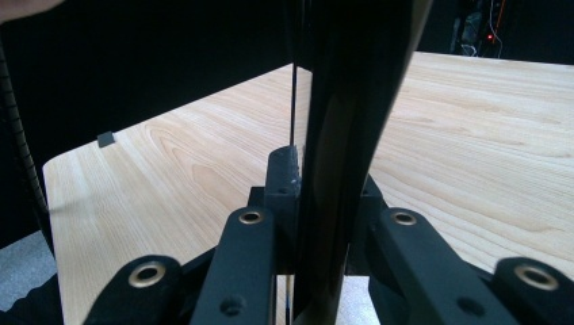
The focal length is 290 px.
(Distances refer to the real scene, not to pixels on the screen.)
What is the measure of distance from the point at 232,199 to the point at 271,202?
185 millimetres

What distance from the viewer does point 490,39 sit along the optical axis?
1.615 m

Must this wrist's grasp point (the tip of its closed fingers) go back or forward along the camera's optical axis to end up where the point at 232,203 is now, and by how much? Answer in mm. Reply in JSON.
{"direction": "forward", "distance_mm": 144}

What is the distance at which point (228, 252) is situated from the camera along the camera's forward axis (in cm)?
6.3

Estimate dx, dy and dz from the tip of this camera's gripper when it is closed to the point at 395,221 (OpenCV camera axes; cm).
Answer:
(1.9, 0.7, -3.8)

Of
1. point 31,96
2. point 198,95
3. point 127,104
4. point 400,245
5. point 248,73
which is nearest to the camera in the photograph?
point 400,245

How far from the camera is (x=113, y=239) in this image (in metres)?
0.243

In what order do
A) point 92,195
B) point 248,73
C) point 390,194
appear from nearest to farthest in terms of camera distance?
point 390,194, point 92,195, point 248,73

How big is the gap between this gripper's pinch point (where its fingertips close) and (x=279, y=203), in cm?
3.2

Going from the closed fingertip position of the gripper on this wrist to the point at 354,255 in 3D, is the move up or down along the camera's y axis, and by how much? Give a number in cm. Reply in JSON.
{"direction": "down", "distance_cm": 1.8}

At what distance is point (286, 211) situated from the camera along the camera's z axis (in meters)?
0.082

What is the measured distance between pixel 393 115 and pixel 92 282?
0.330 metres

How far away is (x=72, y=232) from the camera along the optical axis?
258 mm

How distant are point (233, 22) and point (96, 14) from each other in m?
0.474

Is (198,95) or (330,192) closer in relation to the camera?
(330,192)

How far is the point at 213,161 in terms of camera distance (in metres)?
0.322

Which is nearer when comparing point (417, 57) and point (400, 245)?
point (400, 245)

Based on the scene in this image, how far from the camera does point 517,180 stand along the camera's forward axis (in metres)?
0.228

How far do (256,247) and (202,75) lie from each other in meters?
1.188

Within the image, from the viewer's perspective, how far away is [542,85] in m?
0.351

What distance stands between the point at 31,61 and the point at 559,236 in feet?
3.718

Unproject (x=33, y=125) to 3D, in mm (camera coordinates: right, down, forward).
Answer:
(-753, -114, 869)

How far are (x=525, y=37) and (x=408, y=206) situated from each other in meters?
1.778

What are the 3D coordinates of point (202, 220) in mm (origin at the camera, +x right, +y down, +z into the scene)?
(-70, 47, 246)

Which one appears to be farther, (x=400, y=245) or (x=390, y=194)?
(x=390, y=194)

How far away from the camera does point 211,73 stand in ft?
3.850

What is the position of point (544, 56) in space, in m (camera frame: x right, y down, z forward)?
(1.202, -0.497, 1.354)
